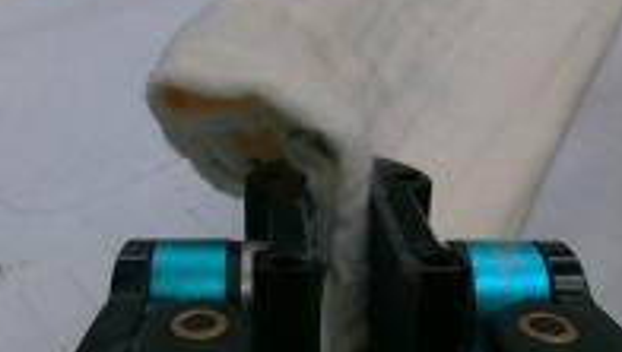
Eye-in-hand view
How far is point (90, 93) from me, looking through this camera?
364 mm from the camera.
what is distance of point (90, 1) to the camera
452 mm, roughly.
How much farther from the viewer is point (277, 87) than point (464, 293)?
23 mm.
